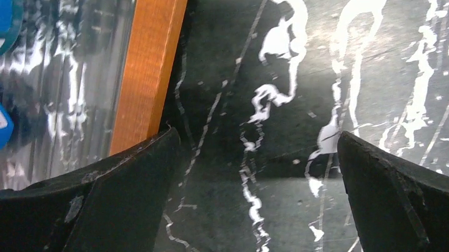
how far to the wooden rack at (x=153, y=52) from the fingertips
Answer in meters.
0.068 meters
